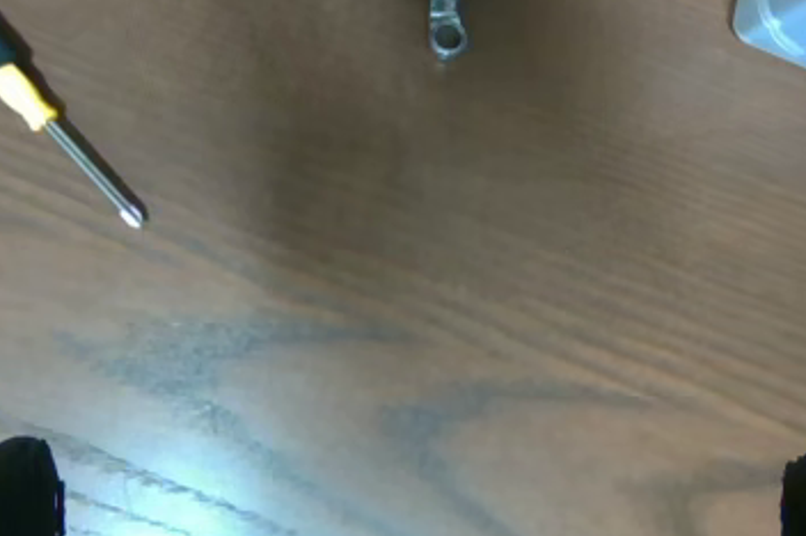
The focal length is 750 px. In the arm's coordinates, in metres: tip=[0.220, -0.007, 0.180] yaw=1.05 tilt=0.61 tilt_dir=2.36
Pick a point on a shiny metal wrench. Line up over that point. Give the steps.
Shiny metal wrench: at (447, 28)
Where the gripper would land: (331, 376)
Error right in the picture: about 0.043 m
Error up in the picture: about 0.139 m
Picture right, in the arm's axes = (cos(yaw), sin(yaw)) = (cos(1.05), sin(1.05)) = (0.498, 0.867)
Picture up, in the arm's axes = (-sin(yaw), cos(yaw)) = (-0.867, 0.498)
Move = error right * picture right + error up * picture up = 0.043 * (0.498, 0.867) + 0.139 * (-0.867, 0.498) = (-0.099, 0.107) m
New position = tip + move = (0.220, -0.007) + (-0.099, 0.107) = (0.121, 0.100) m
Length of the move = sqrt((-0.099)^2 + 0.107^2) = 0.146 m
Already lined up (within 0.02 m)? 0.146 >= 0.02, so no
